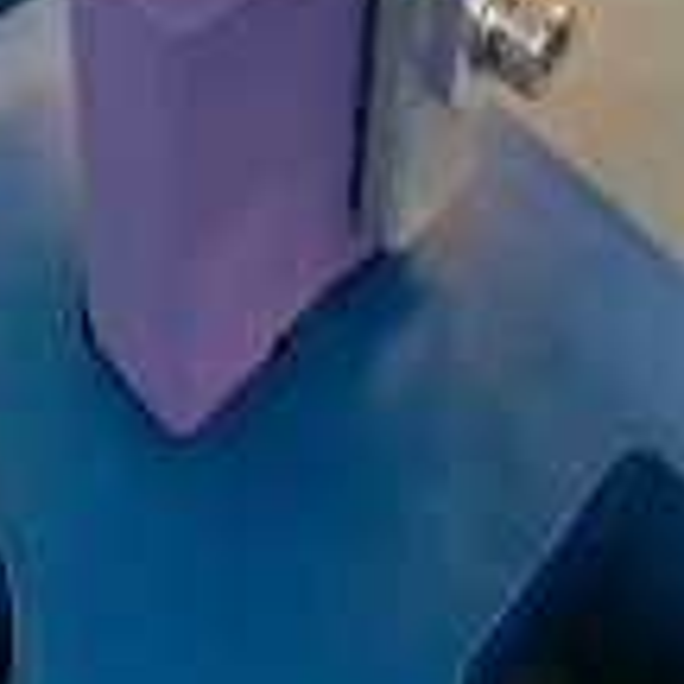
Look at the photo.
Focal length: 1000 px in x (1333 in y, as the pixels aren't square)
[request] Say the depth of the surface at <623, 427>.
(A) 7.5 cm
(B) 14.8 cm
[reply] B
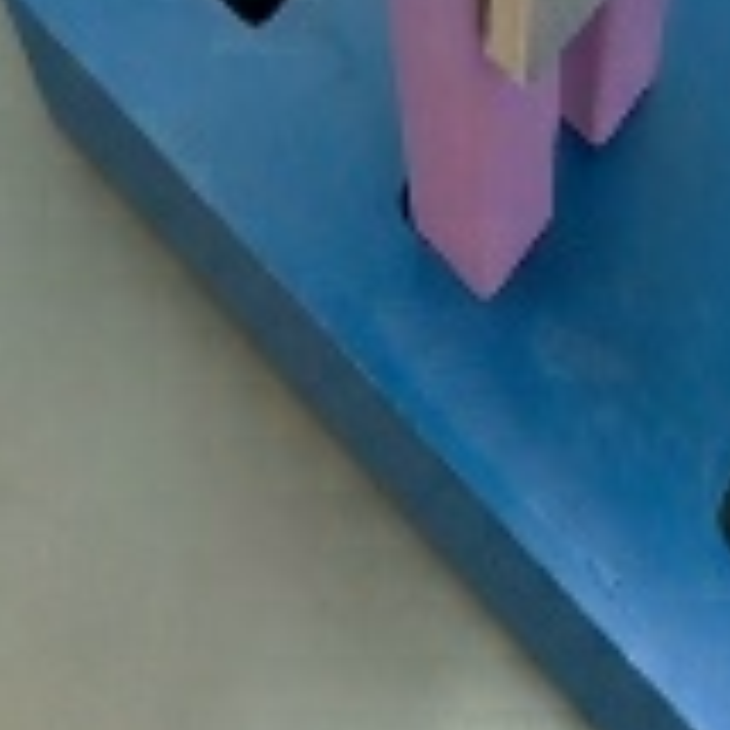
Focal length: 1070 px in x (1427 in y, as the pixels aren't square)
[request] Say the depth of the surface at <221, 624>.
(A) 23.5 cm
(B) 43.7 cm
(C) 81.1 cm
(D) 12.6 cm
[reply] A
